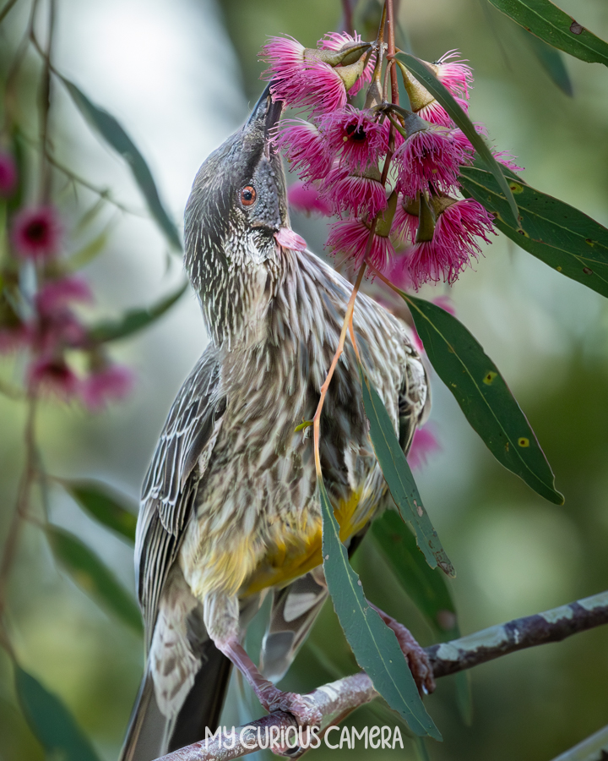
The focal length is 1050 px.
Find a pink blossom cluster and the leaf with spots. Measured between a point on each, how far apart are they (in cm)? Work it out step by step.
Pink blossom cluster: at (365, 152), depth ≈ 44.7 cm
Leaf with spots: at (368, 630), depth ≈ 46.8 cm
Difference across the image ≈ 20.8 cm
Depth difference = 46.8 - 44.7 = 2.1 cm
Distance = √(difference across the image² + depth difference²) = √(20.8² + 2.1²) = 20.9 cm
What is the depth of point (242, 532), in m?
0.598
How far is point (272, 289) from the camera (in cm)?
56.4
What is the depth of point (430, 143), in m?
0.432
